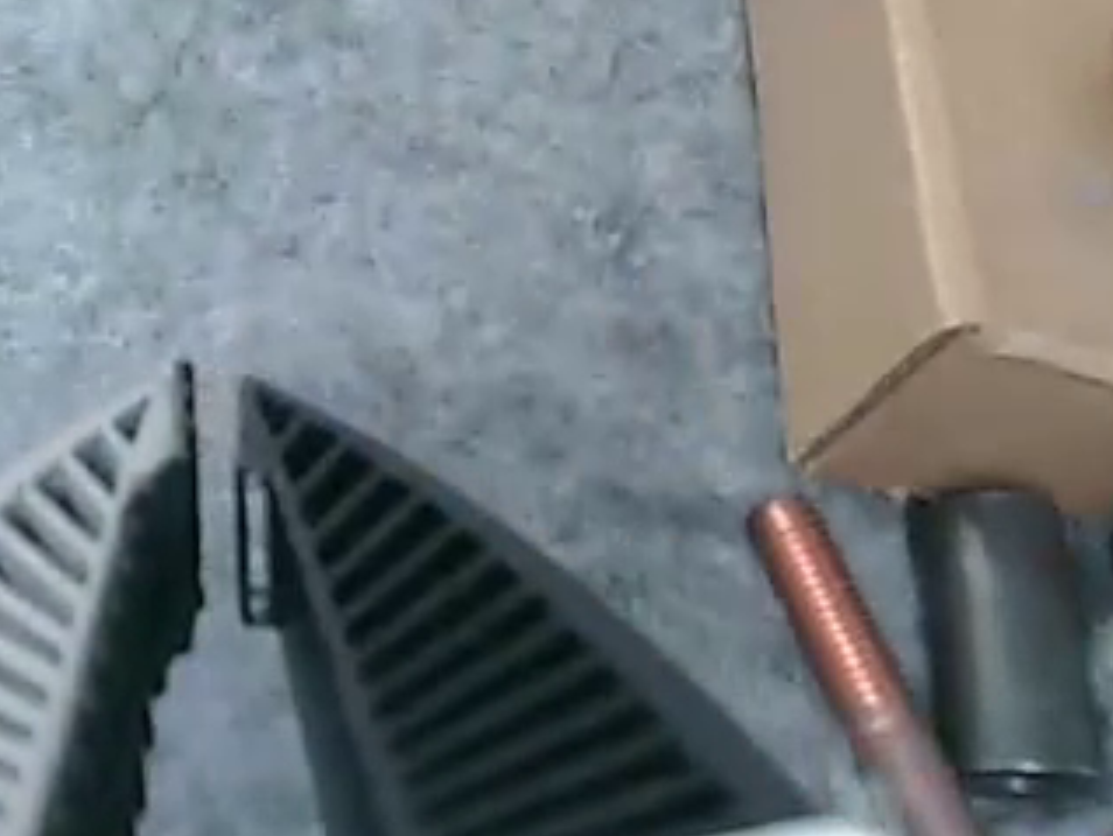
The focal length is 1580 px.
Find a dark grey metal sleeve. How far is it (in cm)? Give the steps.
Pixel: (992, 554)
Endpoints: (984, 489), (1028, 794)
Size in the image = sqrt((1028 - 984)^2 + (794 - 489)^2) = 308 px
Physical size ≈ 3.7 cm
Distance from the camera = focal length * physical size / size in the image = 1580 * 3.7 / 308 = 19.0 cm
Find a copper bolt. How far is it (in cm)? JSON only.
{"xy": [845, 645], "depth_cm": 18.9}
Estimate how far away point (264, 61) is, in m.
0.226
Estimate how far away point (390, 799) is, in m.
0.090
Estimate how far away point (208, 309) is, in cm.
20.2
